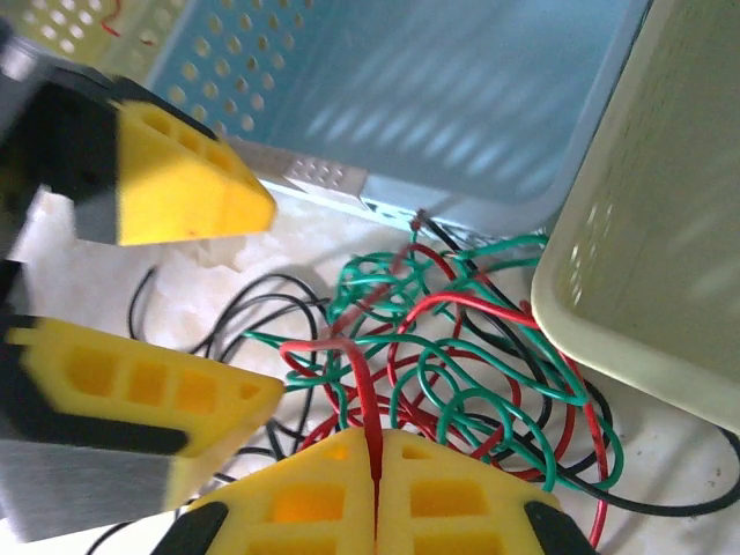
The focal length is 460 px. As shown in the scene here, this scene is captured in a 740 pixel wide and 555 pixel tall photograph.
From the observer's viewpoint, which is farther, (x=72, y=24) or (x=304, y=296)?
(x=72, y=24)

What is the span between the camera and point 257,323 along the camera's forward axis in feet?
0.86

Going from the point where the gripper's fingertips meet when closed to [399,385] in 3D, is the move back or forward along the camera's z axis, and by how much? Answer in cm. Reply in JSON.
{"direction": "forward", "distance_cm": 10.6}

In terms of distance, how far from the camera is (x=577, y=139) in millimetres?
134

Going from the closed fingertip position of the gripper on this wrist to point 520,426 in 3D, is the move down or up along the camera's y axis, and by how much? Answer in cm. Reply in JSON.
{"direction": "down", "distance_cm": 2.5}

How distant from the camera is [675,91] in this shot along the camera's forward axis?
201 mm

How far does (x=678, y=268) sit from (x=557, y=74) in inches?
4.45

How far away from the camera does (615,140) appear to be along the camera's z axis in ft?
0.43

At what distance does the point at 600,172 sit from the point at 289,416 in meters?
0.18

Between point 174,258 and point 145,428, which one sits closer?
point 145,428

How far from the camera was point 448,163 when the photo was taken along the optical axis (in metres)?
0.24

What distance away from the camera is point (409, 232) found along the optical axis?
0.24 meters

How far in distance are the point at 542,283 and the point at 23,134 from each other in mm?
150

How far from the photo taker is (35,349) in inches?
3.48

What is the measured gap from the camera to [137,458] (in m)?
0.09

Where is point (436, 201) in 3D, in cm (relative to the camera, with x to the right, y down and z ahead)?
(2.1, -2.6, 14.7)

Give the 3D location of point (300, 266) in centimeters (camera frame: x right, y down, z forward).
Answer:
(-4.0, -0.9, 26.2)

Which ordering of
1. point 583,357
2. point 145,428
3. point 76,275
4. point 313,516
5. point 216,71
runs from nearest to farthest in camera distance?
point 313,516
point 145,428
point 583,357
point 216,71
point 76,275

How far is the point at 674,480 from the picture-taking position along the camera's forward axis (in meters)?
0.17

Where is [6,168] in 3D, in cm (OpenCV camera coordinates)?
(-9.4, -3.0, 11.6)

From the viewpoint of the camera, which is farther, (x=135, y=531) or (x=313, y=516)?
(x=135, y=531)

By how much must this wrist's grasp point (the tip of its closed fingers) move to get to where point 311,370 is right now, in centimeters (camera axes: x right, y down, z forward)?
(-3.0, 0.9, 13.6)

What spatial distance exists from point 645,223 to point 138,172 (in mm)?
204

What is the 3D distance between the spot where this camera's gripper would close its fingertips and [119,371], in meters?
0.06

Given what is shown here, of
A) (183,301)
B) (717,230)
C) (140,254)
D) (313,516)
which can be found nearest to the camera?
(313,516)

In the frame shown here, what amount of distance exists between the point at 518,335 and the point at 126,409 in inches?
6.21

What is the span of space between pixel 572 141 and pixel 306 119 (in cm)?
19.1
